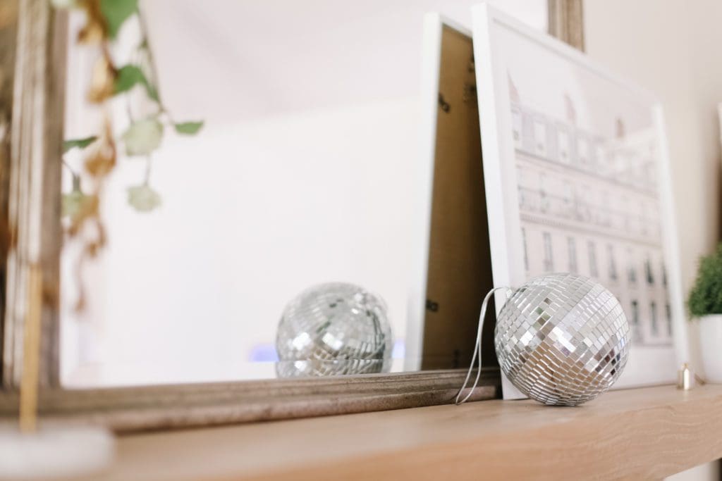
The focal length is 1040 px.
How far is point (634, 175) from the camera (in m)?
1.53
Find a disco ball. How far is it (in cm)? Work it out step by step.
Pixel: (562, 339)
Edge pixels: (497, 326), (628, 352)
Size in pixels = √((628 − 497)² + (352 − 326)²) = 134 px
Actual size ≈ 13.7 cm
Depth = focal length × actual size / size in pixels = 1040 × 13.7 / 134 = 106.3 cm
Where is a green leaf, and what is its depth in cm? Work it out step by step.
Pixel: (133, 80)
Edge pixels: (117, 75), (157, 91)
Size in pixels = √((157 − 117)² + (91 − 75)²) = 43 px
Actual size ≈ 4.0 cm
Depth = focal length × actual size / size in pixels = 1040 × 4.0 / 43 = 96.7 cm
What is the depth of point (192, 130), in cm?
103.5
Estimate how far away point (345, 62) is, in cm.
124.6
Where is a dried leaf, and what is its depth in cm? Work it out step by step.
Pixel: (101, 81)
Edge pixels: (98, 102), (106, 56)
Size in pixels = √((106 − 98)² + (102 − 56)²) = 47 px
Actual size ≈ 4.1 cm
Depth = focal length × actual size / size in pixels = 1040 × 4.1 / 47 = 90.7 cm
